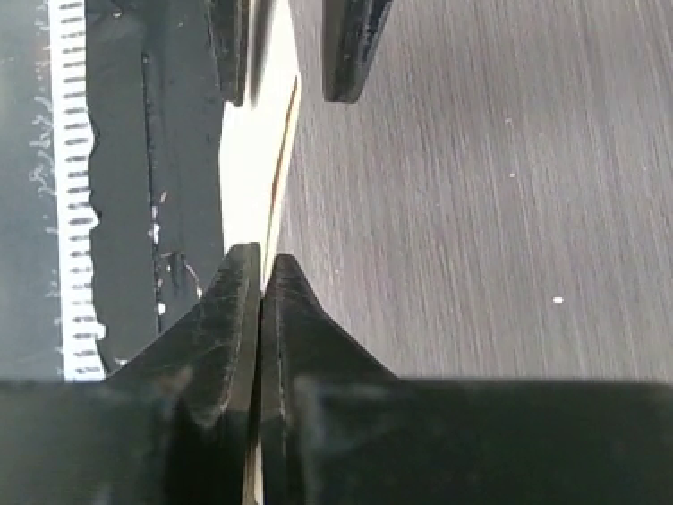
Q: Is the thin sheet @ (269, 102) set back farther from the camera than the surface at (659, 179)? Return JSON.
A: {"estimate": false}
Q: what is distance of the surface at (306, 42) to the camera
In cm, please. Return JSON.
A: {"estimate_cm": 45.2}
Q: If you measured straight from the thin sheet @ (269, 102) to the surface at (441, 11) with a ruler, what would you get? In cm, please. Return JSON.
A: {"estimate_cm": 32.5}
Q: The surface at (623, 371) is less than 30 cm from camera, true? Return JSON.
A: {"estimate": false}
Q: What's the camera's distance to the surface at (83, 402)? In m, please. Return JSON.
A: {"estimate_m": 0.034}
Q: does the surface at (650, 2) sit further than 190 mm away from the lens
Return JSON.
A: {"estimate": true}
